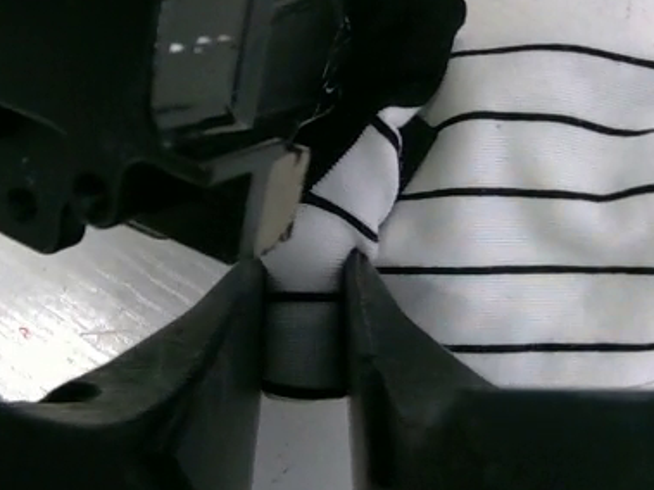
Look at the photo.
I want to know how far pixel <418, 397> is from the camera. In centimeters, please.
It's about 7.6 cm away.
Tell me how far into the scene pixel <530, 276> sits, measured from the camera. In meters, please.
0.153 m.
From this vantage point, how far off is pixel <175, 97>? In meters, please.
0.048 m, roughly.
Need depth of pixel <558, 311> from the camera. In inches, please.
The camera is 6.0 in from pixel <558, 311>.
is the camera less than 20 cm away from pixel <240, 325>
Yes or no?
Yes.
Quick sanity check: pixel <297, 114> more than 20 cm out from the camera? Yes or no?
No.
